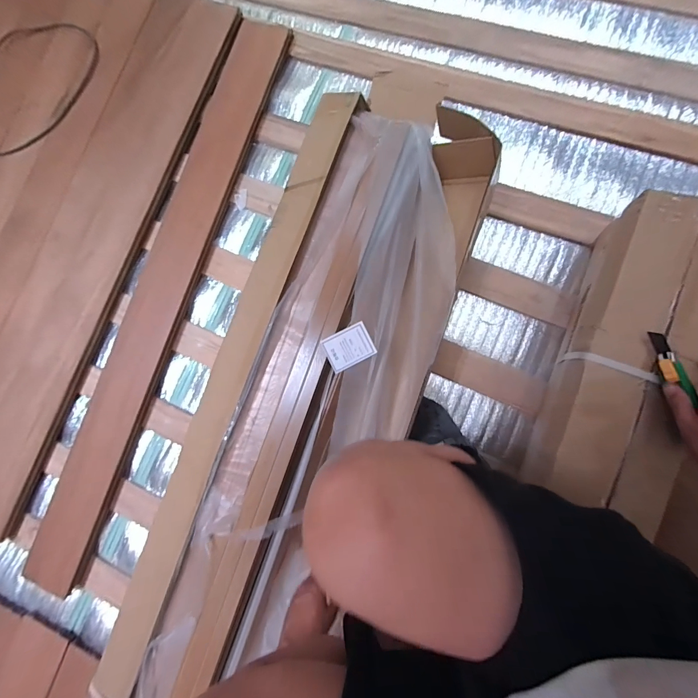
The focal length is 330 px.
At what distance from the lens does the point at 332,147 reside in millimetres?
585

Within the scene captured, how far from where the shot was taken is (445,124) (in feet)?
2.172

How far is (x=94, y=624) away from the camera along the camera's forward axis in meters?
0.757

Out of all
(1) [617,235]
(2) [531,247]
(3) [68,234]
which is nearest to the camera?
(1) [617,235]

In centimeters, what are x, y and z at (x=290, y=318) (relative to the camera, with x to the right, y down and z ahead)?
(-10.6, -5.6, 59.2)

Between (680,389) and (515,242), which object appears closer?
(680,389)

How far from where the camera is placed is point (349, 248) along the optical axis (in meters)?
0.588

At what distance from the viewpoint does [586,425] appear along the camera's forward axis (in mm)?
504

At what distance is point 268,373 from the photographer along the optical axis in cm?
58.6

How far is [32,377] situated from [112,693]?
682mm

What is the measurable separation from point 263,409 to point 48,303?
0.689 meters

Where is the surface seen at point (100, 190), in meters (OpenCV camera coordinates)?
(-0.614, -0.391, 0.803)

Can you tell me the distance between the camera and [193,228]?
801 mm

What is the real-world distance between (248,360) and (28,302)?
70.1cm

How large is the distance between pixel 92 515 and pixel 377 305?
81.1cm

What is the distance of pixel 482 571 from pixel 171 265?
33.89 inches

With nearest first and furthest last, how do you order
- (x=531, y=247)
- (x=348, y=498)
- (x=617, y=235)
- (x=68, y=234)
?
(x=348, y=498), (x=617, y=235), (x=531, y=247), (x=68, y=234)

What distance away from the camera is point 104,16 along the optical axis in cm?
82.5

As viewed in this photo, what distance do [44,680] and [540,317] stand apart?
1364 millimetres

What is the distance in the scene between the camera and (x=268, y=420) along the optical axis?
1.892ft

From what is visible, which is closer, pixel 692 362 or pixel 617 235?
pixel 692 362

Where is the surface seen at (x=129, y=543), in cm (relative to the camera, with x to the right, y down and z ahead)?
(-51.9, 46.1, 77.0)

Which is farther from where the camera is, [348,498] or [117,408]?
[117,408]
